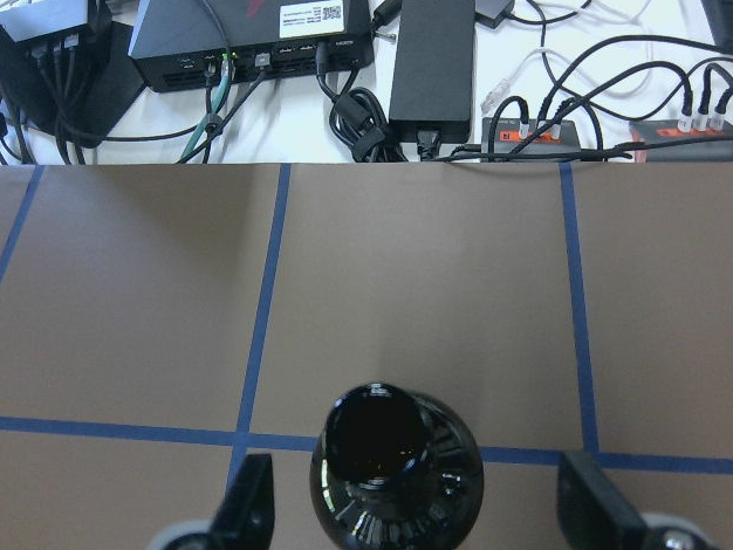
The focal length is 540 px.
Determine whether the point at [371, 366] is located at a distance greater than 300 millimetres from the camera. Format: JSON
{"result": true}
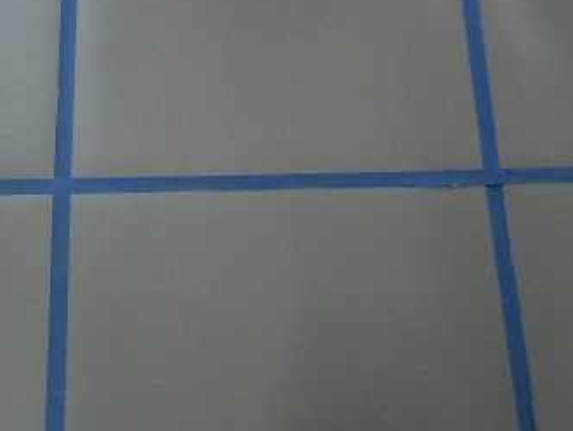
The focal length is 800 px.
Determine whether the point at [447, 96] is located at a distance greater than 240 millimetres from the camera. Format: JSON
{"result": true}
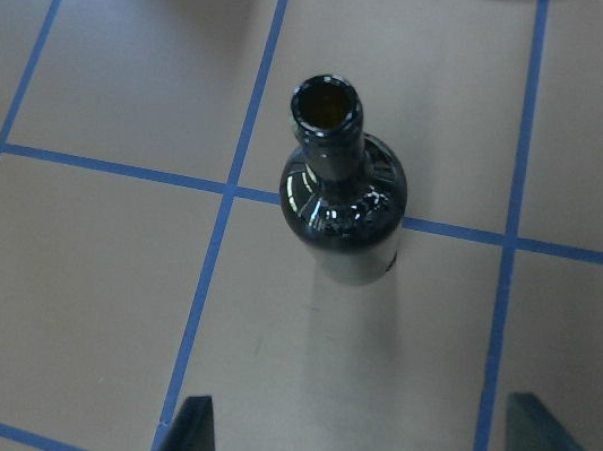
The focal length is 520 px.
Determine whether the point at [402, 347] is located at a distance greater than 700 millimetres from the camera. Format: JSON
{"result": false}
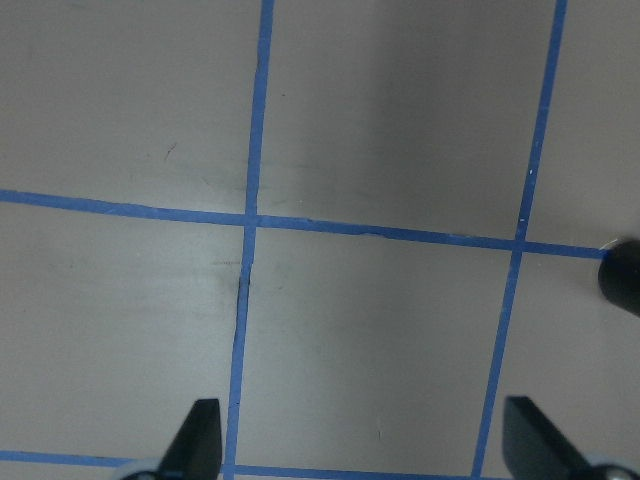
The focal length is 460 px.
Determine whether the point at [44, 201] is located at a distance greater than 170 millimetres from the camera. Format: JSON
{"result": true}
